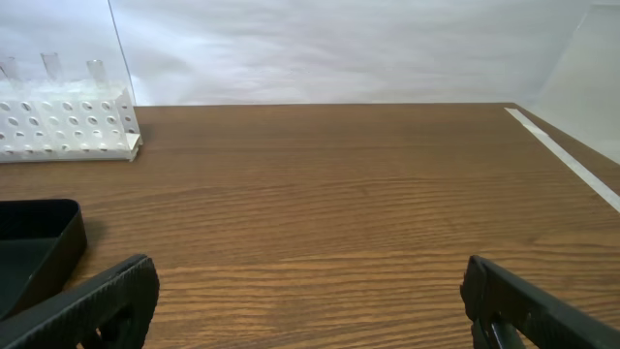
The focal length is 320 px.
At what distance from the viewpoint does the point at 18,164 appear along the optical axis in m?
0.410

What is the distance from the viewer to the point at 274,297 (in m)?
0.274

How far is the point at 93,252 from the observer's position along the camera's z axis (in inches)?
11.85

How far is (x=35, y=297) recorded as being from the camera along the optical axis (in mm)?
228

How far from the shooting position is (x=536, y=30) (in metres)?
0.615

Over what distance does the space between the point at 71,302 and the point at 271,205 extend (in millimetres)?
309

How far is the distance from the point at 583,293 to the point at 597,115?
0.481 m

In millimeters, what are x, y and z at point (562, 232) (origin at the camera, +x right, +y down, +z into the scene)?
(293, 63, 364)

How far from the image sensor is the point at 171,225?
0.338 m

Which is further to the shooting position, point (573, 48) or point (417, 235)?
point (573, 48)

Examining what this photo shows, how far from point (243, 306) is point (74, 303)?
0.214 meters

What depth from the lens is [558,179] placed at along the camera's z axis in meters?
0.456

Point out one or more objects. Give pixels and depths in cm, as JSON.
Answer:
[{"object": "tray", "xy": [40, 237], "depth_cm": 30.5}, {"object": "rack", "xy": [67, 126], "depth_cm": 39.5}, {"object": "pale tape strip", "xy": [561, 154], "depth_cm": 51.7}]

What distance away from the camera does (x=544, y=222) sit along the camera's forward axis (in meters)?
0.376

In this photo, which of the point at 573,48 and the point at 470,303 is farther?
the point at 573,48

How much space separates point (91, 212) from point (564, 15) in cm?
85.4

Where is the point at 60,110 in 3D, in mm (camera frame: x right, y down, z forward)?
(-305, -83, 383)

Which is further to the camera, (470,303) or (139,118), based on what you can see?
(139,118)
